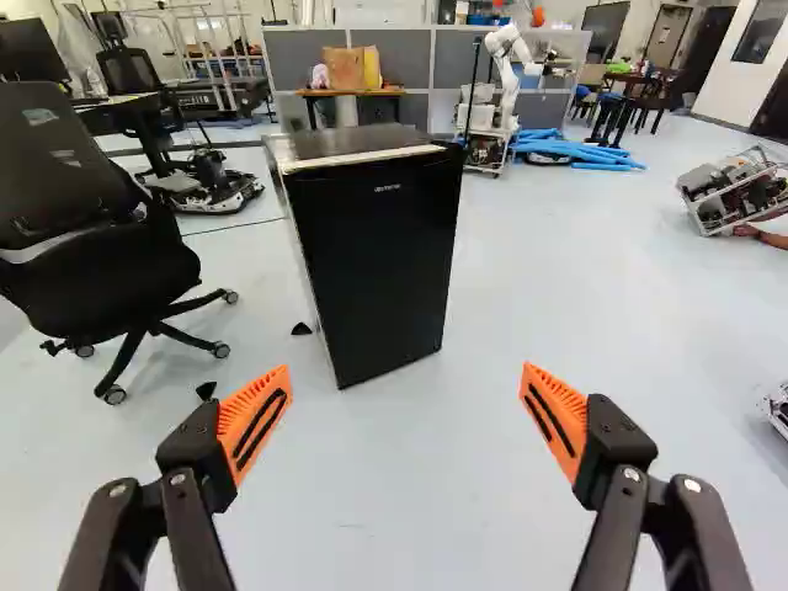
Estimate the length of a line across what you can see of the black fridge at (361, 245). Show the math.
Real size ~ 45.8 cm
Opposite edges: (303, 263), (456, 218)
Size in pixels = sqrt((456 - 303)**2 + (263 - 218)**2) = 159 px
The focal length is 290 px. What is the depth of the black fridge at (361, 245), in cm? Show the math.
Depth = focal length * real size / size in pixels = 290 * 45.8 / 159 = 83.5 cm
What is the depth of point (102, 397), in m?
1.057
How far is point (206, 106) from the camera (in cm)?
515.7
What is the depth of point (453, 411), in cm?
106.9
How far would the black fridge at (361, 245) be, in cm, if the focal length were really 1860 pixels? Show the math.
Depth = focal length * real size / size in pixels = 1860 * 45.8 / 159 = 535.8 cm
